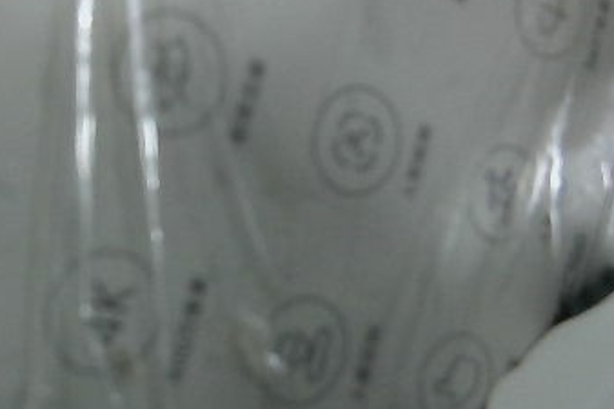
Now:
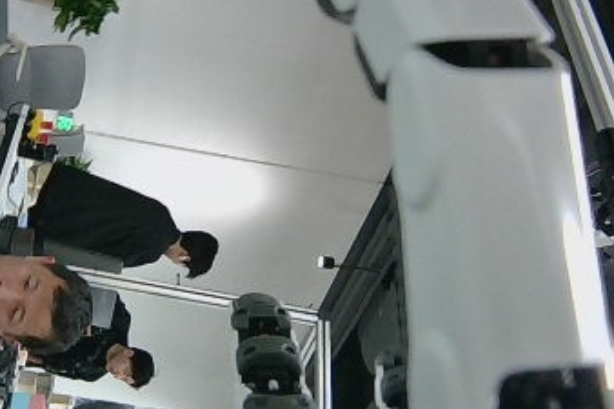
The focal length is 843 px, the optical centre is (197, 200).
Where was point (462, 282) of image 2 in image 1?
moved
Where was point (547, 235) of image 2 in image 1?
moved
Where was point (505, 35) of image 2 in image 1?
moved
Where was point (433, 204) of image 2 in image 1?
moved
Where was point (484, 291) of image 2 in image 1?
moved
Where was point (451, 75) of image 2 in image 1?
moved
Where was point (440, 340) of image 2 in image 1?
on the gripper
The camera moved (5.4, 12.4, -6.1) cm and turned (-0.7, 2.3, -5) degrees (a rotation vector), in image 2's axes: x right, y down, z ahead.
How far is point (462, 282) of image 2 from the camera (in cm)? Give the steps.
In image 1: it moved, so can't triangulate
Depth by eye ~ 10.3 cm
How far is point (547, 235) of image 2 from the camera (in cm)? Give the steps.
In image 1: it moved, so can't triangulate
Depth by eye ~ 10.3 cm
